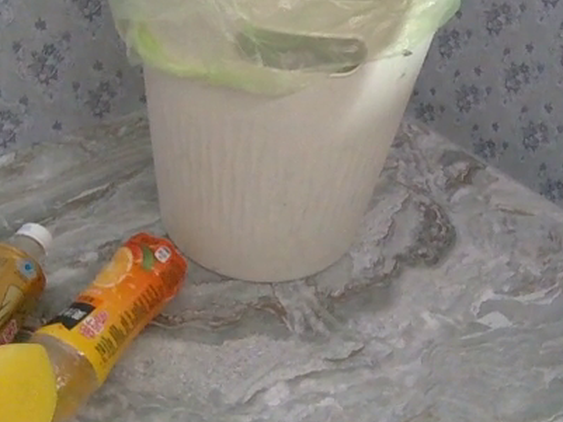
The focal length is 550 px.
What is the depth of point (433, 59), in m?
0.858
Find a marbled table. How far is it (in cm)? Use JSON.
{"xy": [494, 296], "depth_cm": 57.4}
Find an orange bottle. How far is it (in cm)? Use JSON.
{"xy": [117, 302], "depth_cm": 42.9}
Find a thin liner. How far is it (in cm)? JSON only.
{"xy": [285, 42], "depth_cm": 35.0}
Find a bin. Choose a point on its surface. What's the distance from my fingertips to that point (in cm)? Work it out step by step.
Where the fingertips would meet: at (326, 376), depth ≈ 9.3 cm
Bin: at (271, 170), depth ≈ 43.7 cm
Forward = object depth - fingertip depth = 43.7 - 9.3 = 34.4 cm
Right of the fingertips ≈ -3.8 cm
Down from the fingertips ≈ -3.4 cm
Total distance = √(forward² + right² + down²) = √(34.4² + (-3.8)² + (-3.4)²) = 34.8 cm
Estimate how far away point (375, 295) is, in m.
0.550
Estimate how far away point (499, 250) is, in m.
0.630
